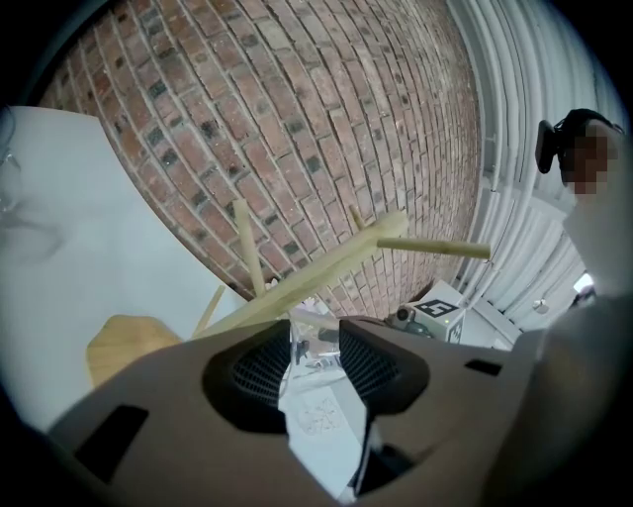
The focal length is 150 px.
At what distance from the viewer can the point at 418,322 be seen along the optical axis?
175mm

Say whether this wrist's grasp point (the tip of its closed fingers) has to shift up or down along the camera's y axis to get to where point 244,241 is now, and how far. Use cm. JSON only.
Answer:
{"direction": "up", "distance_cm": 5.9}

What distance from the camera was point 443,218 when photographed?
0.772 metres

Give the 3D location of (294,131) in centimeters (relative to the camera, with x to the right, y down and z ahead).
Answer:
(-5.1, -29.1, 30.3)

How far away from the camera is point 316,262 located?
104mm

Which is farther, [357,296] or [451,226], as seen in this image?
[451,226]

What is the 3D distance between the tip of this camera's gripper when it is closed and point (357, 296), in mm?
720

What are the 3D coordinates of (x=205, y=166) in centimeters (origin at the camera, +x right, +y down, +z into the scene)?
(-25.0, -19.2, 26.7)

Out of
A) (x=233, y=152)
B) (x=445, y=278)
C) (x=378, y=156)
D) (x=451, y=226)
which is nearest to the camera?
(x=233, y=152)

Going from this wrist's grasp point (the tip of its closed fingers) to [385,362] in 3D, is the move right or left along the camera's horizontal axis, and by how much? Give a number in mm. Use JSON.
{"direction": "right", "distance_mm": 21}

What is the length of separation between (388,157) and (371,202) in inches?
6.55

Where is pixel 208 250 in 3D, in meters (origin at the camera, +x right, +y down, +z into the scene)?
(-0.296, -0.003, 0.362)

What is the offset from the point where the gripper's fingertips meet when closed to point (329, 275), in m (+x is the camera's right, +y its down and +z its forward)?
(0.002, -0.036, -0.007)

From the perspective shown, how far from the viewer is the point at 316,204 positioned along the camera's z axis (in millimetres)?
425

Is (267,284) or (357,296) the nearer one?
(267,284)

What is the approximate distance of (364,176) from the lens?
0.436 m

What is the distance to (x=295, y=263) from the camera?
19.72 inches

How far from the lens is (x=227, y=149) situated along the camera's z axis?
0.883 feet

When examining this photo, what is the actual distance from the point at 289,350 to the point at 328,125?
1.520 ft

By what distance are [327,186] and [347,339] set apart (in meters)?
0.404

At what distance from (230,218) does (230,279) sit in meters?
0.201

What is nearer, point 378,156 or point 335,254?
point 335,254

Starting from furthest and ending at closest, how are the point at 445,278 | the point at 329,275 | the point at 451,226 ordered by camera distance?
the point at 445,278 → the point at 451,226 → the point at 329,275

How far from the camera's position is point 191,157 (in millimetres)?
244

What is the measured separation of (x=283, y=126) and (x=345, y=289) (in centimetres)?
66.2

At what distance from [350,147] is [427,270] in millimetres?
1154

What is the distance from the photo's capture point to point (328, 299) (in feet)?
2.224
